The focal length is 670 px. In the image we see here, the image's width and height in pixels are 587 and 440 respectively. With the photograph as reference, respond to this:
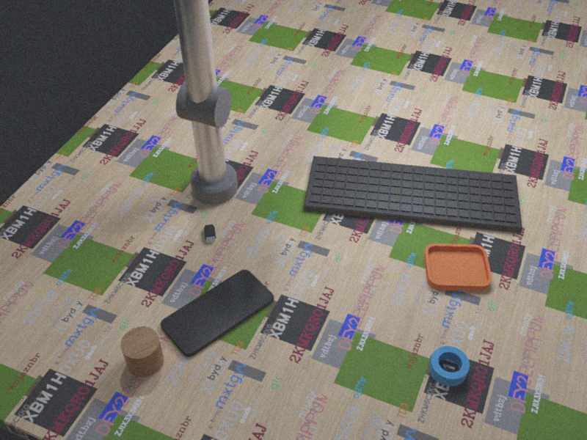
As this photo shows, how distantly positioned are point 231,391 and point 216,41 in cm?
87.5

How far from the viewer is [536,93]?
4.426ft

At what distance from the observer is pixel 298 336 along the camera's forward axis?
37.50 inches

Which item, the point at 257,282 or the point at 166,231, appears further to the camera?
the point at 166,231

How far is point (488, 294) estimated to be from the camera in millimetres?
1001

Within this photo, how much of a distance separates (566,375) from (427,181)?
15.55 inches

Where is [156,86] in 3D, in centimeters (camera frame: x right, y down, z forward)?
(-28.3, -27.5, 137.3)

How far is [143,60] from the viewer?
100.90 inches

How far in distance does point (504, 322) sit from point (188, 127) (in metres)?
0.681

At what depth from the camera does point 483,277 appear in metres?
1.020

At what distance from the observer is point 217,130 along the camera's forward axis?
1048 millimetres

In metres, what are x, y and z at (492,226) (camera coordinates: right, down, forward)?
(0.324, 0.010, 1.082)

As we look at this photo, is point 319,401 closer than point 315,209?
Yes

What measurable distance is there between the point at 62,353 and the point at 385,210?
1.795 feet

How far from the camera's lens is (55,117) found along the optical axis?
91.38 inches

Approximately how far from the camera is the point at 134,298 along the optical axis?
1.000 meters

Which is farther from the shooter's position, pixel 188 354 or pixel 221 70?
pixel 221 70
